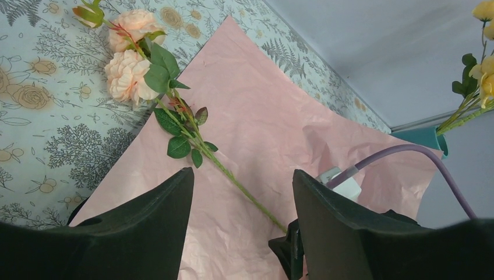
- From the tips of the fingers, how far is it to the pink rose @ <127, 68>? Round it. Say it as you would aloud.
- Nine inches
